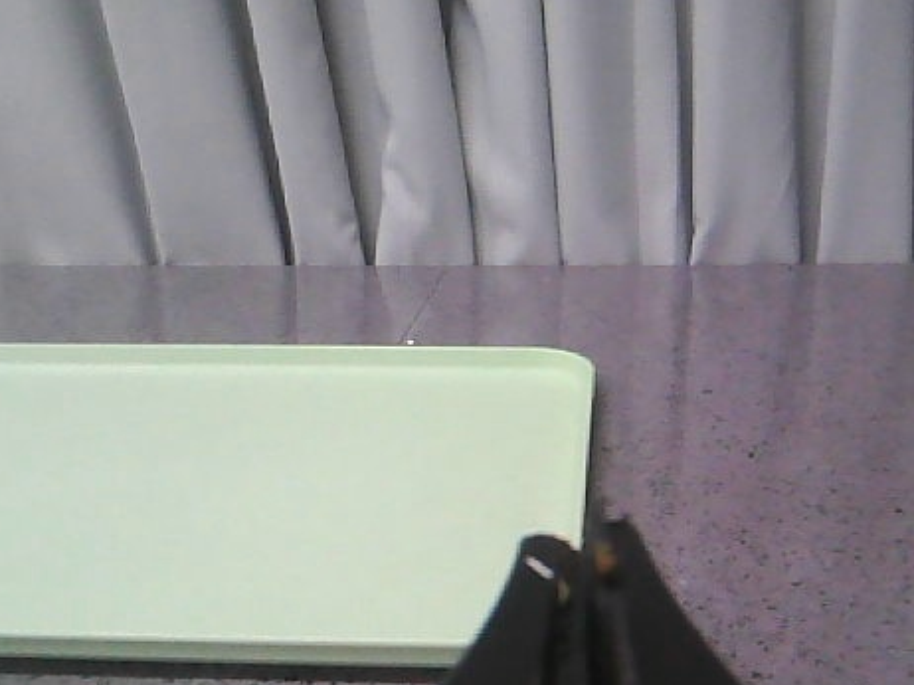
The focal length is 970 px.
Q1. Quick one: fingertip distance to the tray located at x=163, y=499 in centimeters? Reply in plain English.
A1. Distance from the fingertips to the tray: 31.5 centimetres.

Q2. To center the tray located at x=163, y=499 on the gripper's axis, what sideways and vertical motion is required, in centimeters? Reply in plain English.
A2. Move the gripper 16.2 centimetres to the left and 12.4 centimetres down.

